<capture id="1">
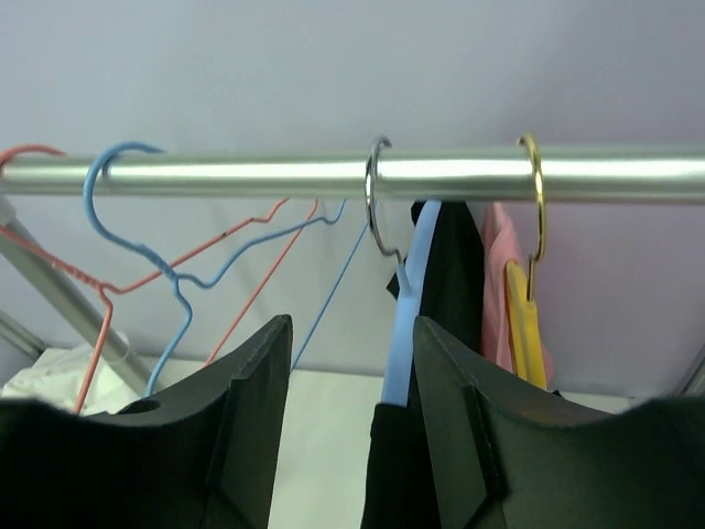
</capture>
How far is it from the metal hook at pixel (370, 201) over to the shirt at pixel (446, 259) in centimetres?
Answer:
15.7 centimeters
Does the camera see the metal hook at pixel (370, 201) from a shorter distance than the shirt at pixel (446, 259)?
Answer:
yes
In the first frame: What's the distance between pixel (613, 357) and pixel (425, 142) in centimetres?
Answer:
38.9 centimeters
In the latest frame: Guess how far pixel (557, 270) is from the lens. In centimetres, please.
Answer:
46.7 centimeters
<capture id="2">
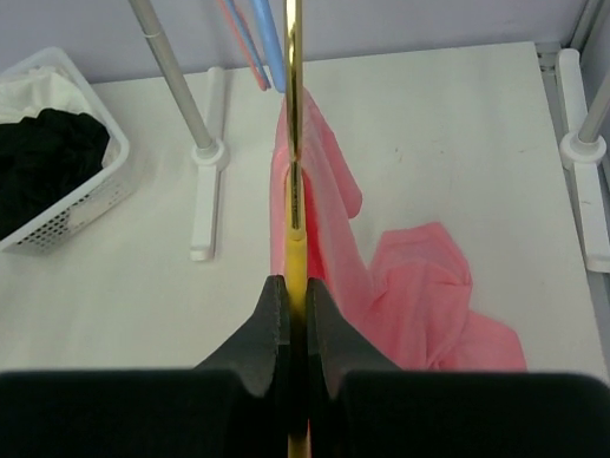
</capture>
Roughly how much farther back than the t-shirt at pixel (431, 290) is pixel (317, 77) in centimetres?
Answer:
21.9 centimeters
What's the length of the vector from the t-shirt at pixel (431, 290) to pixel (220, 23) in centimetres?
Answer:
54.6 centimeters
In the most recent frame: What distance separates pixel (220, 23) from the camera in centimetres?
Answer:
76.0 centimeters
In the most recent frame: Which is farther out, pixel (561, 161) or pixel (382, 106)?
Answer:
pixel (382, 106)
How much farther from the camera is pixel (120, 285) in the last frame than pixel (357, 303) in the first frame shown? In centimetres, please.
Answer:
9.8 centimeters
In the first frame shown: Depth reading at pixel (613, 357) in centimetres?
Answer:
55.3 centimeters
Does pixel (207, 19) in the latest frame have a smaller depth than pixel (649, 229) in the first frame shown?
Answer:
no
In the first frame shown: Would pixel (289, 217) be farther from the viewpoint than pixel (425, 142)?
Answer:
yes
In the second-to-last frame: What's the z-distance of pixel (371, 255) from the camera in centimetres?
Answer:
51.0 centimeters
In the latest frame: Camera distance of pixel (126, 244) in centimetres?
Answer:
71.1 centimeters
